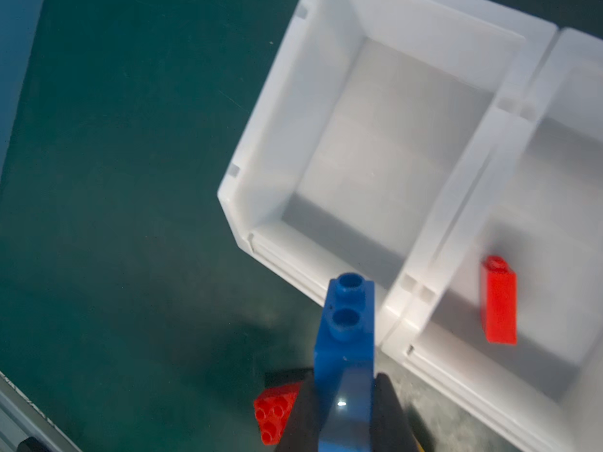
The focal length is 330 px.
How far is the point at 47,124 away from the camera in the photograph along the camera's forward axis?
14.64 inches

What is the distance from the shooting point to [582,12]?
0.179 m

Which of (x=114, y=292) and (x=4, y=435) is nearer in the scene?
(x=114, y=292)

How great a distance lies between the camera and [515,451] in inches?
8.28

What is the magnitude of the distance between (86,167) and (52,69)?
10.8cm

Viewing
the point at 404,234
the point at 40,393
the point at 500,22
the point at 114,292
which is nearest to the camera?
the point at 500,22

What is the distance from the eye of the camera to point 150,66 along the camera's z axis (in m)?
0.314

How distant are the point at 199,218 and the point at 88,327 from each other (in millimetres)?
174

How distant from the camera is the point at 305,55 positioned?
0.580 feet

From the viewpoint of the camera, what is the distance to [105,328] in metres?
0.353

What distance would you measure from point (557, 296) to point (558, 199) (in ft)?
0.191

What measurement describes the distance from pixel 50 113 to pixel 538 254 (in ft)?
1.537

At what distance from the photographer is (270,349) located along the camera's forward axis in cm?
28.0

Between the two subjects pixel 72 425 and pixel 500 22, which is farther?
pixel 72 425

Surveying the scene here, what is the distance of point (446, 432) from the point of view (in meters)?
0.228

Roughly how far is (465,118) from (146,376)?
352 millimetres

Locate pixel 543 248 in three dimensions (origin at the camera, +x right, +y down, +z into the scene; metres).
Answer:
(0.156, 0.013, 0.193)

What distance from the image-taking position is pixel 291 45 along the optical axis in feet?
0.567

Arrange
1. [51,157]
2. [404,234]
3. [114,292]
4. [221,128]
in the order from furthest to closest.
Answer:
[51,157] > [114,292] > [221,128] > [404,234]

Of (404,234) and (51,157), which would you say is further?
(51,157)

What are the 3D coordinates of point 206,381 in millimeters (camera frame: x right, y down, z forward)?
(-83, 130, 308)

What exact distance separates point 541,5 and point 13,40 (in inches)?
19.71

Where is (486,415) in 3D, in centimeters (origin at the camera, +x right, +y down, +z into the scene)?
(10.9, 10.4, 18.4)
